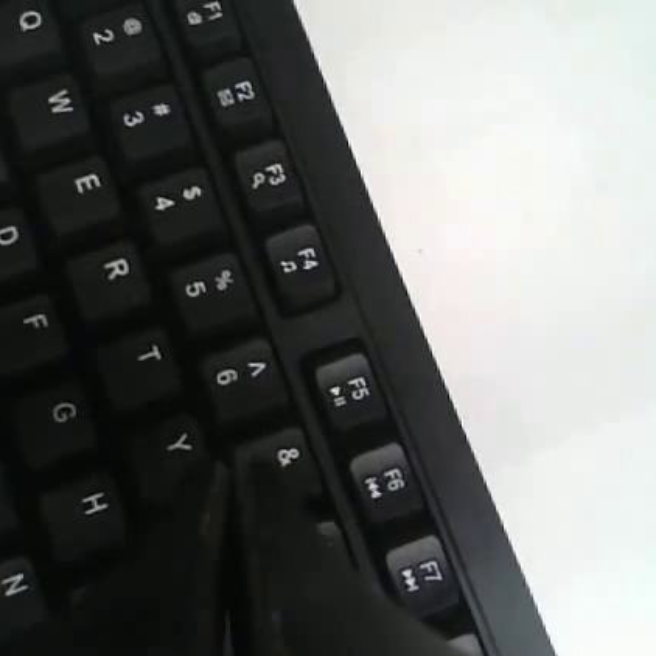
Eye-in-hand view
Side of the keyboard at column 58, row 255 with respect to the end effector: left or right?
Left.
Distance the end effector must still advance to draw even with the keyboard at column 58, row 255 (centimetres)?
~5.1 centimetres.
